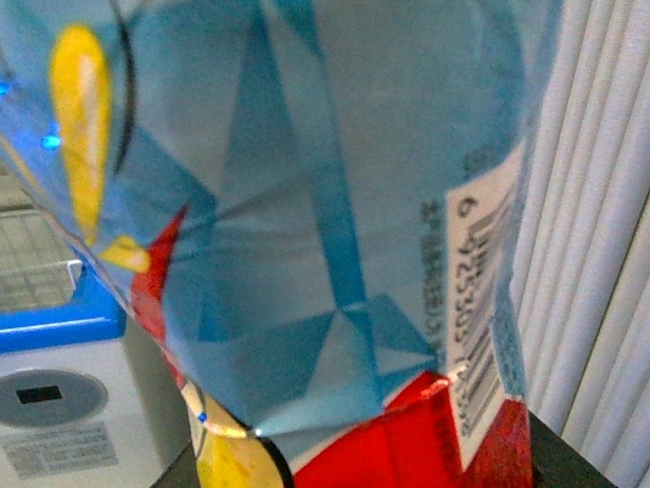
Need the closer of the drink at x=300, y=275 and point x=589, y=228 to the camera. drink at x=300, y=275
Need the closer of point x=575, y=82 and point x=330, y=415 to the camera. point x=330, y=415
